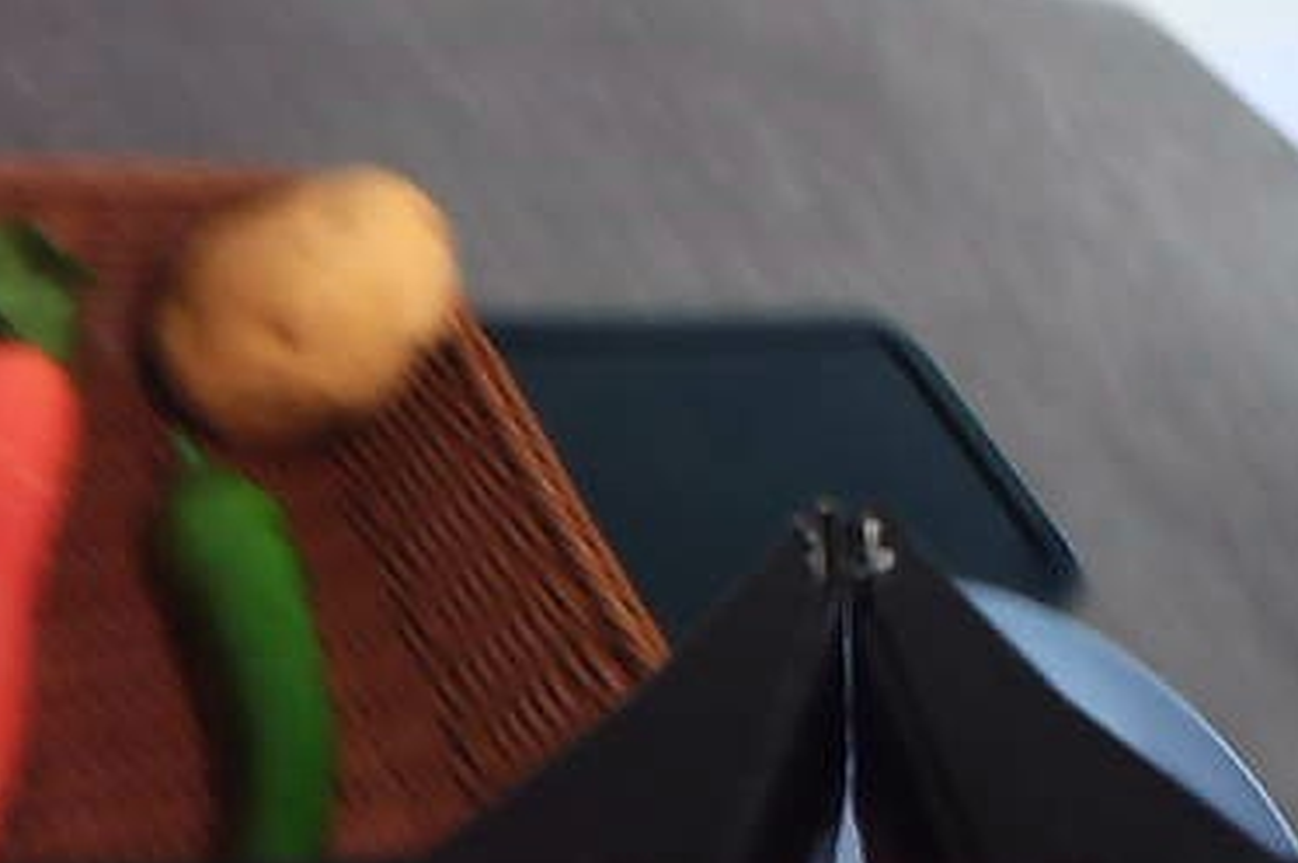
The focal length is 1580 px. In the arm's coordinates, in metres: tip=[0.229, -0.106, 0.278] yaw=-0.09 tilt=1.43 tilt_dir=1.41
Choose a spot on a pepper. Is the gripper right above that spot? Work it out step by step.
Pepper: at (252, 648)
Where the gripper would land: below the picture
Offset right in the picture ~ -0.052 m
Offset up in the picture ~ 0.175 m
Picture right, in the arm's axes = (cos(yaw), sin(yaw)) = (cos(-0.09), sin(-0.09)) = (0.996, -0.090)
Picture up, in the arm's axes = (-sin(yaw), cos(yaw)) = (0.090, 0.996)
Move = offset right * picture right + offset up * picture up = -0.052 * (0.996, -0.090) + 0.175 * (0.090, 0.996) = (-0.036, 0.179) m
New position = tip + move = (0.229, -0.106) + (-0.036, 0.179) = (0.193, 0.073) m
Length of the move = sqrt((-0.036)**2 + 0.179**2) = 0.183 m
Lined up (within 0.02 m)? 0.183 >= 0.02, so no
